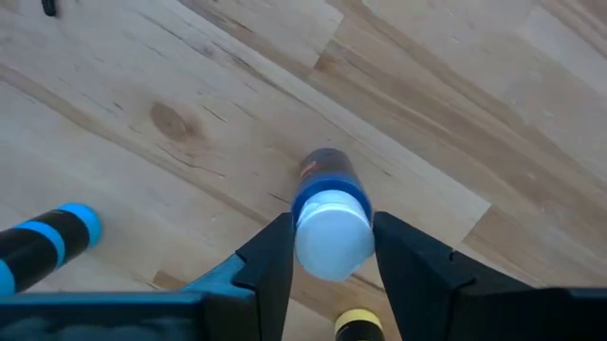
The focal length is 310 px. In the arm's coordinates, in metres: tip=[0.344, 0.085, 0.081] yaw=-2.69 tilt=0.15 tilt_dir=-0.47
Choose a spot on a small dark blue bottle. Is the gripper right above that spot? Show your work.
Small dark blue bottle: pixel (327, 204)
Going straight down, the gripper lands at: (339, 222)
Gap right in the picture: about -0.005 m
Gap up in the picture: about 0.009 m
Picture right, in the arm's axes = (cos(yaw), sin(yaw)) = (cos(-2.69), sin(-2.69)) = (-0.900, -0.436)
Picture up, in the arm's axes = (-sin(yaw), cos(yaw)) = (0.436, -0.900)
Move = gap right * picture right + gap up * picture up = -0.005 * (-0.900, -0.436) + 0.009 * (0.436, -0.900) = (0.008, -0.006) m
Goal = tip + move = (0.344, 0.085) + (0.008, -0.006) = (0.352, 0.079) m
Length of the move = sqrt(0.008^2 + (-0.006)^2) = 0.010 m
Lined up (within 0.02 m)? 0.010 < 0.02, so yes
